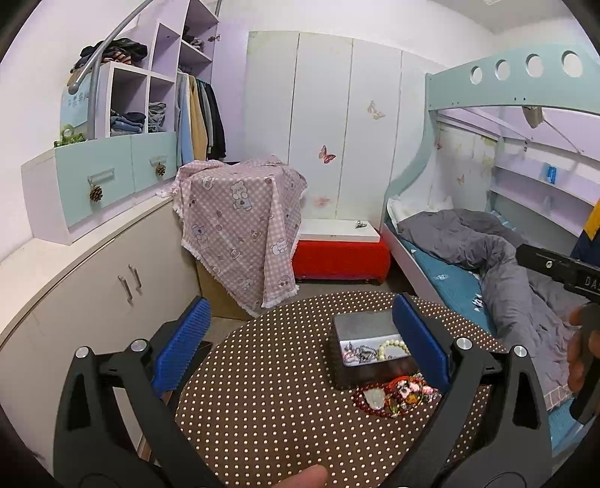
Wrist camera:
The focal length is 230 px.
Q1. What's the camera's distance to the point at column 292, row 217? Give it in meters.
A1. Close to 1.407 m.

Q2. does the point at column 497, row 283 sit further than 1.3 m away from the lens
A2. no

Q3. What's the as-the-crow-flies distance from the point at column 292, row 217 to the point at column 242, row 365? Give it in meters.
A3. ~1.150 m

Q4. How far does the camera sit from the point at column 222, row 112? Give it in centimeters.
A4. The camera is 138.2 cm from the point at column 222, row 112.

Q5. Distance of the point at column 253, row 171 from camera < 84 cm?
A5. no

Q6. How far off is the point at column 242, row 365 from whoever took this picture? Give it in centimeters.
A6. 29.3 cm from the camera.

